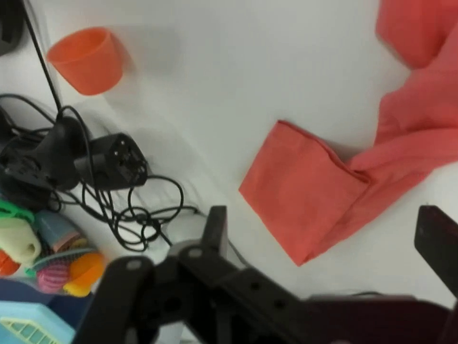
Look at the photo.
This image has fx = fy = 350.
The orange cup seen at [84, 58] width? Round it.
5 cm
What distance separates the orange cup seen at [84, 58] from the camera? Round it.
30 cm
